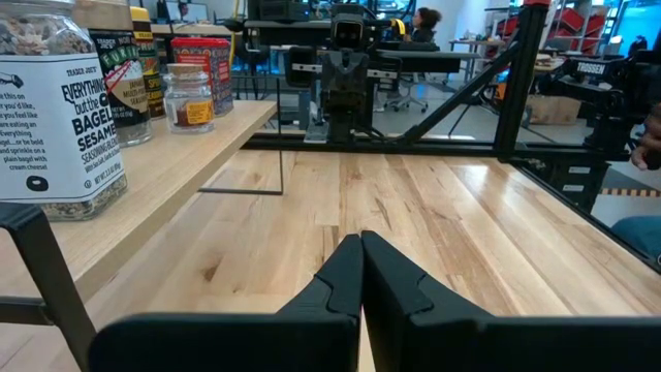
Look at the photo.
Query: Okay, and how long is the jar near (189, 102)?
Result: Roughly 2.4 inches.
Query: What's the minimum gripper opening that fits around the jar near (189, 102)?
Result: Roughly 1.6 inches.
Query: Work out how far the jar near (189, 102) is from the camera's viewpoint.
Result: Roughly 12.0 inches.
